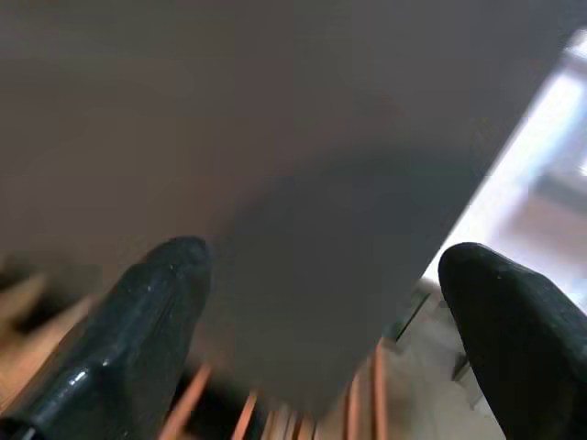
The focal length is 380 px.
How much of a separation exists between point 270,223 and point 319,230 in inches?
1.28

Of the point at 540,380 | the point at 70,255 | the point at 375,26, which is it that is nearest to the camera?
the point at 540,380

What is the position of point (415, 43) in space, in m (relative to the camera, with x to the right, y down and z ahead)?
(0.064, -0.093, 0.198)

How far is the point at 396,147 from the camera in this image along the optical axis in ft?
0.711

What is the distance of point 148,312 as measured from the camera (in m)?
0.063

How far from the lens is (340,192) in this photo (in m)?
0.231

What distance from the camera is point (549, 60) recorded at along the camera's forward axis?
7.46 inches

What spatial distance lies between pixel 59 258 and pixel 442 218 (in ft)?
0.906

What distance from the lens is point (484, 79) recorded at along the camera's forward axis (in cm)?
19.7

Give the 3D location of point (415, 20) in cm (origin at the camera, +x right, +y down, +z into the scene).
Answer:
(6.2, -10.4, 19.4)

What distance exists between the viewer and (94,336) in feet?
0.191

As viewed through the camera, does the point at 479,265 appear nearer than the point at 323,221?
Yes

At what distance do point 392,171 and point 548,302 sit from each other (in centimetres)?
16.2

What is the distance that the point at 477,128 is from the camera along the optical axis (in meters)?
0.206

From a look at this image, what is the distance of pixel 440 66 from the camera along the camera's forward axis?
0.654ft

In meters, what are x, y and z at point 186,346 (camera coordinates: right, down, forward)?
(-0.023, 0.027, 0.081)

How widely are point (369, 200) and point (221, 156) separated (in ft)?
0.313

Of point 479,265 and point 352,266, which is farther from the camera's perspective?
point 352,266

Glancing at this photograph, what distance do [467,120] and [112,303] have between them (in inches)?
7.93

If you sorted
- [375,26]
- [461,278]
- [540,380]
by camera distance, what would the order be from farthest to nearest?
[375,26] → [461,278] → [540,380]

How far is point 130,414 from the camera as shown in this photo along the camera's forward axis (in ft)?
0.200

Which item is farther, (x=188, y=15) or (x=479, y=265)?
(x=188, y=15)
